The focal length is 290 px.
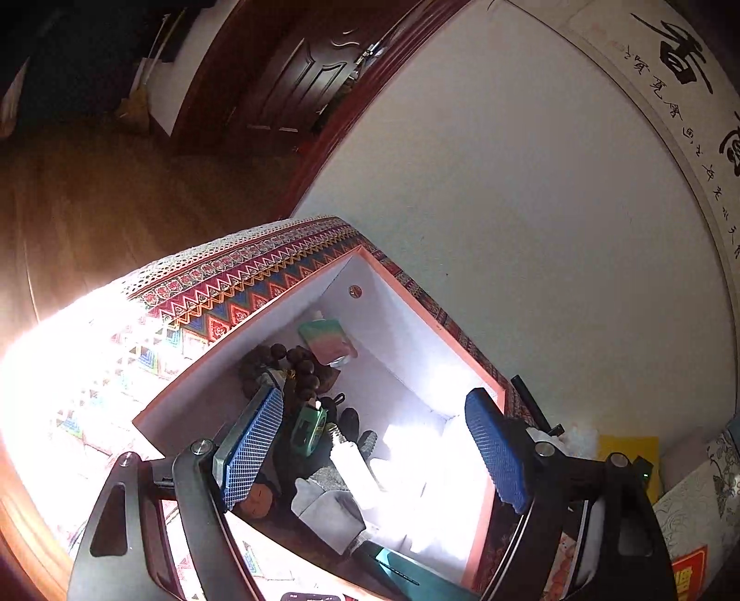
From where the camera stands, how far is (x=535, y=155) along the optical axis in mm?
491

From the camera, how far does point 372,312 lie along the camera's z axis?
1.281 feet

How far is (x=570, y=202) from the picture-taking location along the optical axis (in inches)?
19.52

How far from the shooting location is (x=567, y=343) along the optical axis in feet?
2.04

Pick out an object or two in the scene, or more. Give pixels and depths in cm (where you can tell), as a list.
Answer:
- box (481, 370)
- bottle (356, 467): 26.1 cm

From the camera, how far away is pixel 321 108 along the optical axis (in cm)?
154.0

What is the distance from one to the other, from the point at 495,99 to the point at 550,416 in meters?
0.89

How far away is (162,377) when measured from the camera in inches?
9.37

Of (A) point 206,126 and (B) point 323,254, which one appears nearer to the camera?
(B) point 323,254

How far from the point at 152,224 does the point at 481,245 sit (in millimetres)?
1132

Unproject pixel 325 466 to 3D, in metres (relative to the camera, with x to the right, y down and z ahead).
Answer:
(-0.043, 0.158, 0.258)

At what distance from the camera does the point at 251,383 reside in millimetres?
275

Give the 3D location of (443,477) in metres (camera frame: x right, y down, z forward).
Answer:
(0.106, 0.236, 0.346)

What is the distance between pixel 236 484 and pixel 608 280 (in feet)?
2.55

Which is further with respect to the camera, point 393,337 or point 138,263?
point 138,263

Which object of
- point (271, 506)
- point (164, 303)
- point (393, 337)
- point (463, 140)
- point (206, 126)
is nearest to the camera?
point (271, 506)

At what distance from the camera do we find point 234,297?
1.168 ft

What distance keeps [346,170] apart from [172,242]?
0.70 meters
